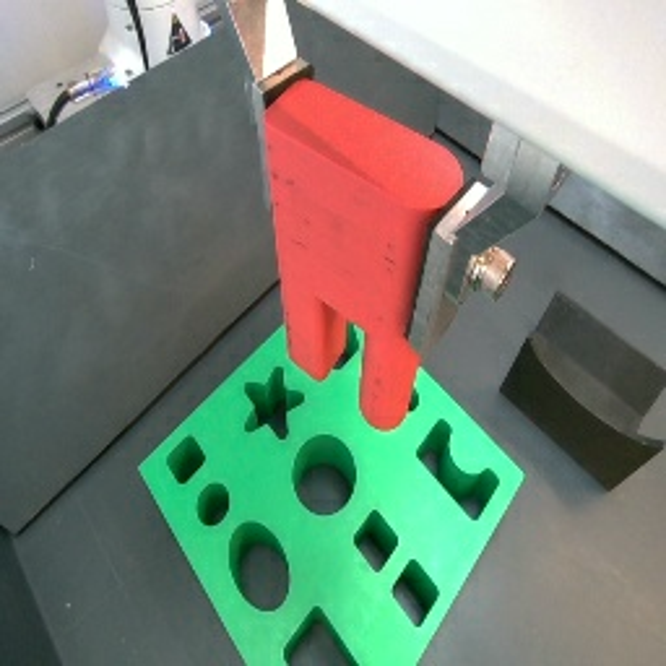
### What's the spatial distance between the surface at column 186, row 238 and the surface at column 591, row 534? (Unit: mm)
Approximately 450 millimetres.

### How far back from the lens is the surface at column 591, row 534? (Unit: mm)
Approximately 367 millimetres.

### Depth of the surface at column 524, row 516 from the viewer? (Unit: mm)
Approximately 375 millimetres.

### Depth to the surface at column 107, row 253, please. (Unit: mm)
Approximately 391 millimetres.

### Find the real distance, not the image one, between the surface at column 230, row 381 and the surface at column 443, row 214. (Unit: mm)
Approximately 298 millimetres.

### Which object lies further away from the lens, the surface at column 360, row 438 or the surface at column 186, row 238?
The surface at column 186, row 238.

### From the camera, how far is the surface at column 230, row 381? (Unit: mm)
Approximately 381 millimetres.

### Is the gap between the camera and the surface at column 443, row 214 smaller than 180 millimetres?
Yes.

